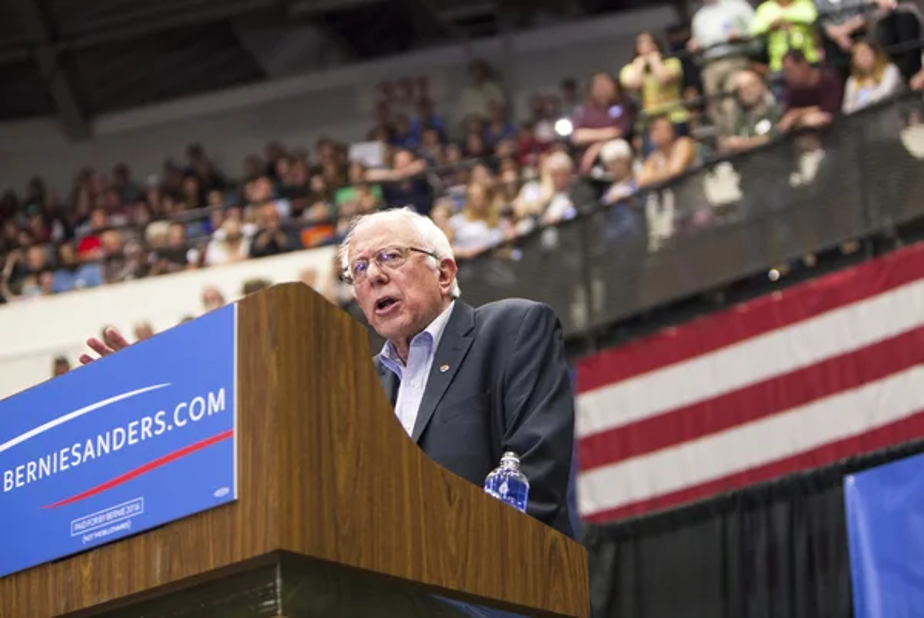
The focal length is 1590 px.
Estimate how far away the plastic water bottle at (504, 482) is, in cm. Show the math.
Endpoints: (486, 476), (528, 500)
Physical size ≈ 9.7 cm
Size in pixels = √((528 - 486)² + (500 - 476)²) = 48 px
Depth = focal length × physical size / size in pixels = 1590 × 9.7 / 48 = 321.3 cm
